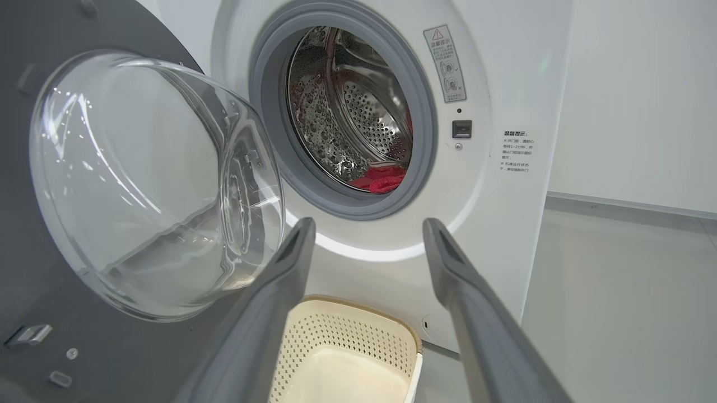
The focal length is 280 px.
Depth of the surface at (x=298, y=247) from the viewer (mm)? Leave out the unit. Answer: 92
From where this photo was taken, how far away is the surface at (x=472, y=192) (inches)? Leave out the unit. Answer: 13.7
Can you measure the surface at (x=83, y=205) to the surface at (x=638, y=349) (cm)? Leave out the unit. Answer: 83.1
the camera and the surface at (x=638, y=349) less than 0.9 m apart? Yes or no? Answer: yes
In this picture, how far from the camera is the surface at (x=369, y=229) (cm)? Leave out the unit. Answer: 47.8
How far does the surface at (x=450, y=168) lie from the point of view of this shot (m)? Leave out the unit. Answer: 0.349
